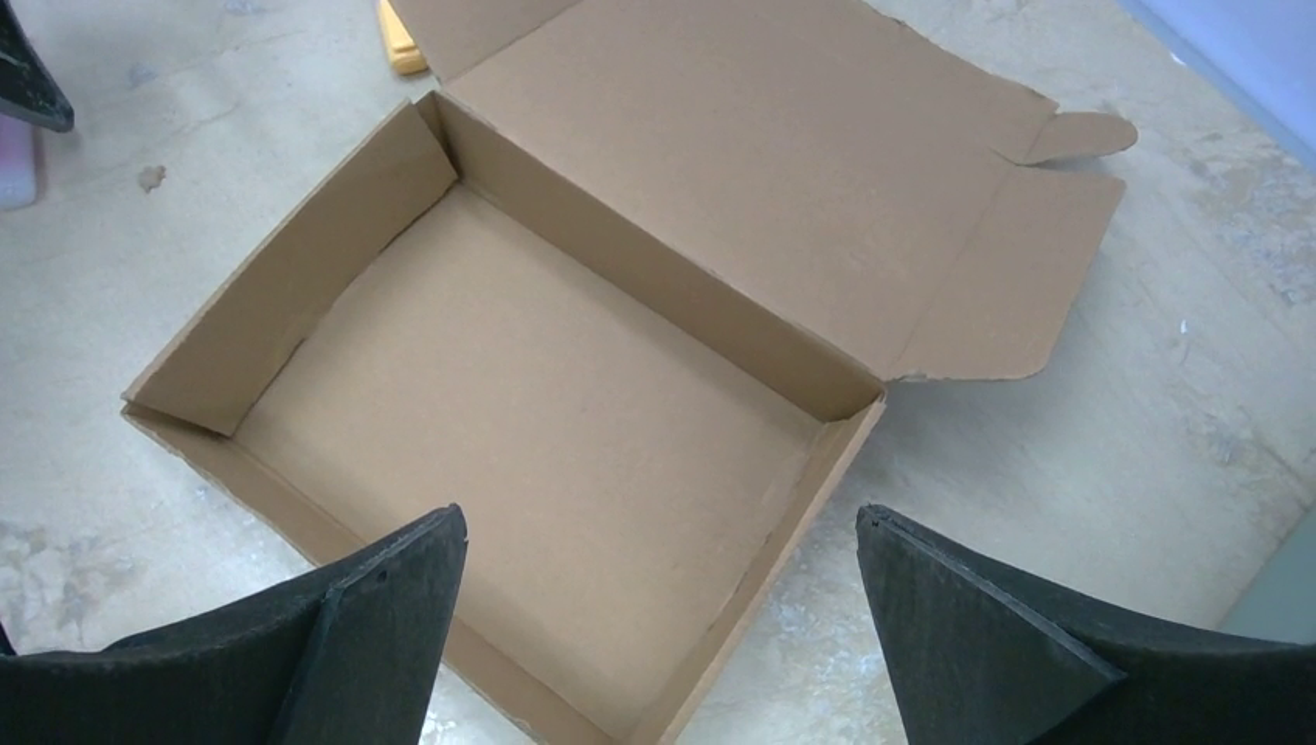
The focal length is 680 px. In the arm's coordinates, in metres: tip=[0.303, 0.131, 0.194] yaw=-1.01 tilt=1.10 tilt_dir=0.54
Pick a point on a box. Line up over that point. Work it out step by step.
Box: pixel (709, 218)
Spot straight below the gripper: (649, 544)
Error right in the image ≈ 0.026 m
Error up in the image ≈ 0.144 m
Image right, in the arm's axes = (cos(yaw), sin(yaw)) = (cos(-1.01), sin(-1.01)) = (0.532, -0.847)
Image up, in the arm's axes = (-sin(yaw), cos(yaw)) = (0.847, 0.532)
Move = error right × image right + error up × image up = 0.026 × (0.532, -0.847) + 0.144 × (0.847, 0.532) = (0.136, 0.055) m
New position = tip + move = (0.303, 0.131) + (0.136, 0.055) = (0.439, 0.186) m
Distance to move = √(0.136² + 0.055²) = 0.147 m
Lined up before the move (within 0.02 m)? 0.147 ≥ 0.02, so no
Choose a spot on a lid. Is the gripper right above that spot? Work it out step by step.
Lid: pixel (779, 131)
Spot straight below the gripper: (649, 544)
Error right in the image ≈ 0.064 m
Error up in the image ≈ 0.205 m
Image right, in the arm's axes = (cos(yaw), sin(yaw)) = (cos(-1.01), sin(-1.01)) = (0.532, -0.847)
Image up, in the arm's axes = (-sin(yaw), cos(yaw)) = (0.847, 0.532)
Move = error right × image right + error up × image up = 0.064 × (0.532, -0.847) + 0.205 × (0.847, 0.532) = (0.208, 0.055) m
New position = tip + move = (0.303, 0.131) + (0.208, 0.055) = (0.511, 0.186) m
Distance to move = √(0.208² + 0.055²) = 0.215 m
Lined up (within 0.02 m)? 0.215 ≥ 0.02, so no
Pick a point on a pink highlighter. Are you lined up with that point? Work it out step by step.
Pink highlighter: pixel (16, 200)
Spot straight below the gripper: (649, 544)
Error right in the image ≈ -0.344 m
Error up in the image ≈ 0.178 m
Image right, in the arm's axes = (cos(yaw), sin(yaw)) = (cos(-1.01), sin(-1.01)) = (0.532, -0.847)
Image up, in the arm's axes = (-sin(yaw), cos(yaw)) = (0.847, 0.532)
Move = error right × image right + error up × image up = -0.344 × (0.532, -0.847) + 0.178 × (0.847, 0.532) = (-0.032, 0.386) m
New position = tip + move = (0.303, 0.131) + (-0.032, 0.386) = (0.271, 0.517) m
Distance to move = √((-0.032)² + 0.386²) = 0.387 m
Lined up (within 0.02 m)? 0.387 ≥ 0.02, so no
